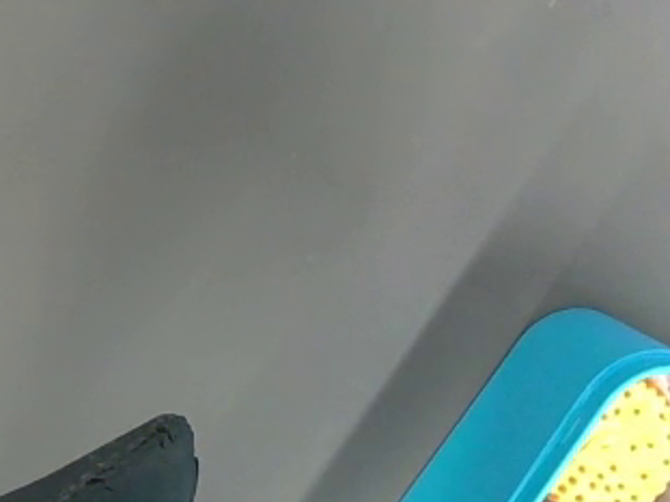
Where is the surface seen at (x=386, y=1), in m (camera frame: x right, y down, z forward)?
(0.014, -0.067, 0.232)

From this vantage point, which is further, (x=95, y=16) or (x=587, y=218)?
(x=587, y=218)

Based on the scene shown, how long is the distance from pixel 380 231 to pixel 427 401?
53 millimetres

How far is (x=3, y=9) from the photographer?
222mm

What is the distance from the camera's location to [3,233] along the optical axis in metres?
0.229

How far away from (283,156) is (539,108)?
0.074 m

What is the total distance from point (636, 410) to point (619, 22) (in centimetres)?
11.3

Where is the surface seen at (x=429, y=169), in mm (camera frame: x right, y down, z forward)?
(27, -23, 239)

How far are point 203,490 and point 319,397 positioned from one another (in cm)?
4.3

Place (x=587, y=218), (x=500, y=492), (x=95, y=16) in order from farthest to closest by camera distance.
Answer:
(x=587, y=218) → (x=95, y=16) → (x=500, y=492)

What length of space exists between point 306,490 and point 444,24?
13.9 cm

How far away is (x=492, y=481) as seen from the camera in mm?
212

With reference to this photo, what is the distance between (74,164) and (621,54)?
154 mm

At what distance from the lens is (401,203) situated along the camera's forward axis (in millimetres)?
239

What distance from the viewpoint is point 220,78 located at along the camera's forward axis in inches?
9.05

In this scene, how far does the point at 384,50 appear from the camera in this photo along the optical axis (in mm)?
233

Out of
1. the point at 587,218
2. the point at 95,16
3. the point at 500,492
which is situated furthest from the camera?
the point at 587,218

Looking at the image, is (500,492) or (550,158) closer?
(500,492)

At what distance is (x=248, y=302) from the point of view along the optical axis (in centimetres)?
23.8

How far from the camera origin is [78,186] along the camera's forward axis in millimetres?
230

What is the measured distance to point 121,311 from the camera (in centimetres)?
23.5

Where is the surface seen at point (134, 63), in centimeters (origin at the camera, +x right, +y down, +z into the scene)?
(-5.1, -4.7, 22.7)

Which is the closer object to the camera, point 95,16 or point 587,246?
point 95,16
